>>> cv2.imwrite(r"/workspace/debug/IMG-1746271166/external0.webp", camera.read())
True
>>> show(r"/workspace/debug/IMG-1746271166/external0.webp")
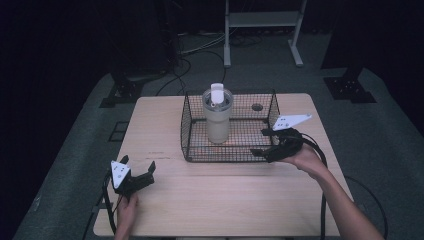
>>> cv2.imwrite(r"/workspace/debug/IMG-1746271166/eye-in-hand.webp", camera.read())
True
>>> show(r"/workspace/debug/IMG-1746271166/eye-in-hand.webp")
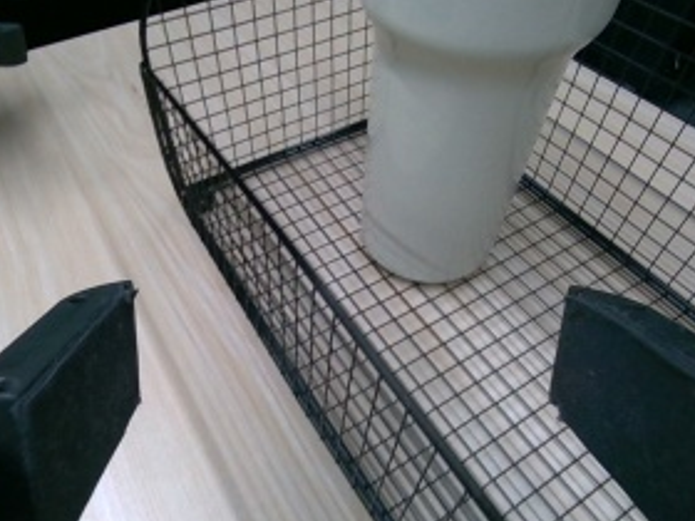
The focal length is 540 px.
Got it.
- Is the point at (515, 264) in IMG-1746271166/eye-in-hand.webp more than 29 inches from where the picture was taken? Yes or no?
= No
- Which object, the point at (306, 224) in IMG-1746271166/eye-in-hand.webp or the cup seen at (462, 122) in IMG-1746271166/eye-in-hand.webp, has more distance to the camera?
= point at (306, 224) in IMG-1746271166/eye-in-hand.webp
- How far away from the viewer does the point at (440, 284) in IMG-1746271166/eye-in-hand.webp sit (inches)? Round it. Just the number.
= 12
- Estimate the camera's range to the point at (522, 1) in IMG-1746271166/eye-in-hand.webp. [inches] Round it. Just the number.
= 7
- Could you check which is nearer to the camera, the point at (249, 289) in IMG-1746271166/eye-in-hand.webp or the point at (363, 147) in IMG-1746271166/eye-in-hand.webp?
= point at (249, 289) in IMG-1746271166/eye-in-hand.webp
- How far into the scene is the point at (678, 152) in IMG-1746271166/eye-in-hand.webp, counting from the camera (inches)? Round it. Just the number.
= 16
